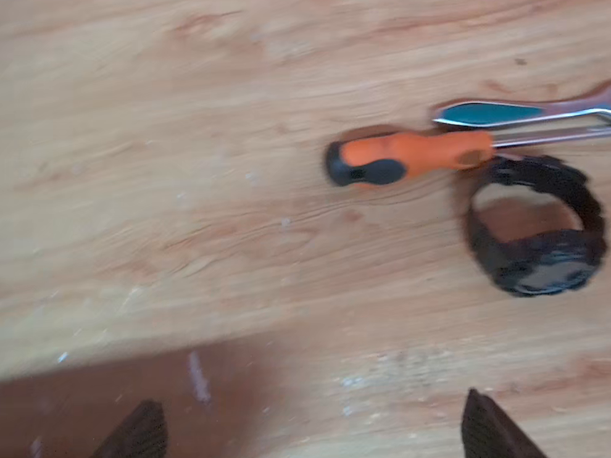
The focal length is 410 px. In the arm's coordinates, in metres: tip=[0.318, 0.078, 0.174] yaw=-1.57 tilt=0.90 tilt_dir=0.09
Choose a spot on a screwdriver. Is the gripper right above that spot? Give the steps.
Screwdriver: pixel (385, 158)
Going straight down, the gripper lands at: (349, 402)
Gap right in the picture ≈ 0.027 m
Gap up in the picture ≈ 0.130 m
Picture right, in the arm's axes = (cos(yaw), sin(yaw)) = (cos(-1.57), sin(-1.57)) = (0.001, -1.000)
Picture up, in the arm's axes = (-sin(yaw), cos(yaw)) = (1.000, 0.001)
Move = gap right * picture right + gap up * picture up = 0.027 * (0.001, -1.000) + 0.130 * (1.000, 0.001) = (0.130, -0.027) m
New position = tip + move = (0.318, 0.078) + (0.130, -0.027) = (0.448, 0.051) m
Length of the move = sqrt(0.130^2 + (-0.027)^2) = 0.133 m
Lined up (within 0.02 m)? 0.133 >= 0.02, so no
